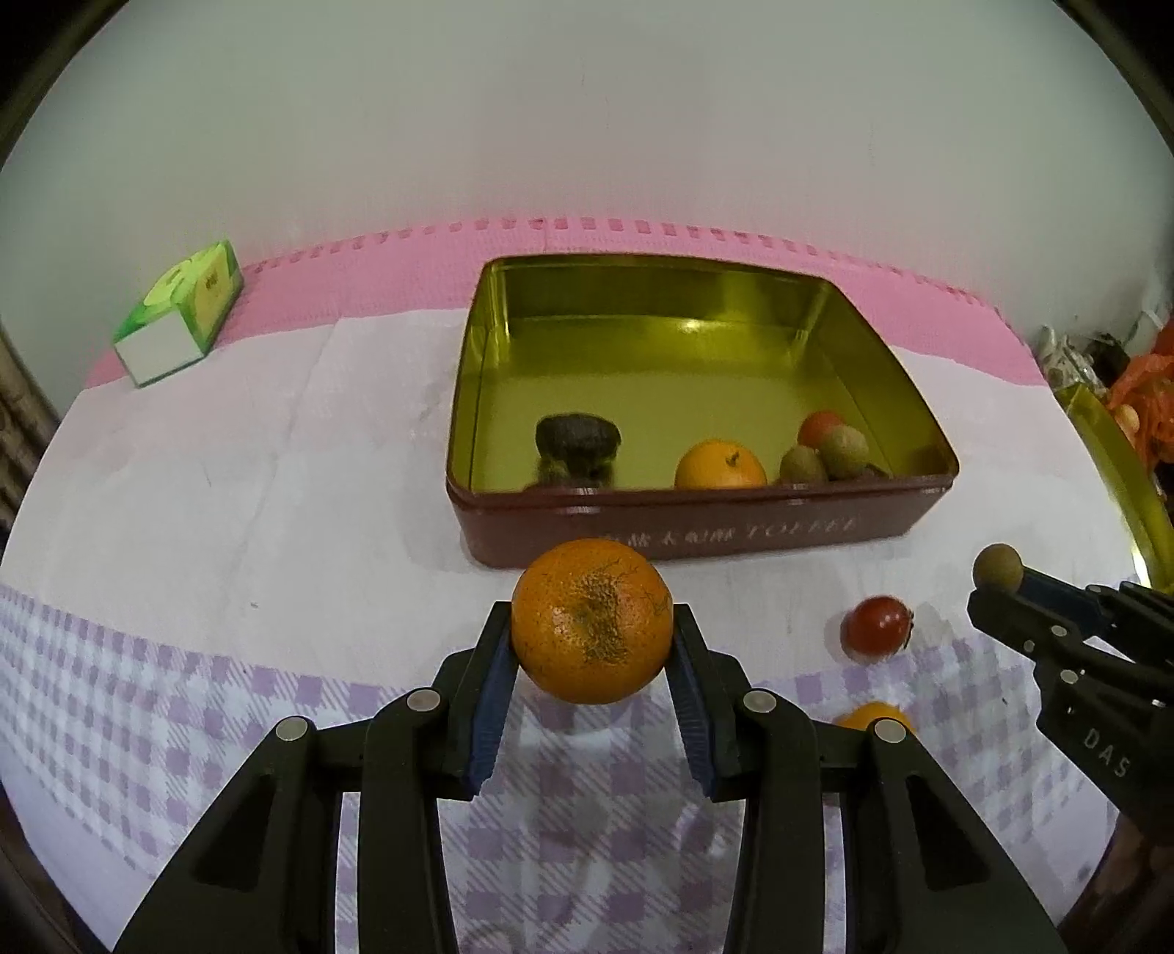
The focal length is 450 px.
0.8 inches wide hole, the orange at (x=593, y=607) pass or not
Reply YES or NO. NO
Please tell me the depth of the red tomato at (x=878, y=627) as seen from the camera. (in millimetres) Around 151 millimetres.
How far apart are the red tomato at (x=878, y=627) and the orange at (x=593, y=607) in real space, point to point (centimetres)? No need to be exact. Looks like 13 centimetres.
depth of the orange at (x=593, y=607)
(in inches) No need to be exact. That's 4 inches.
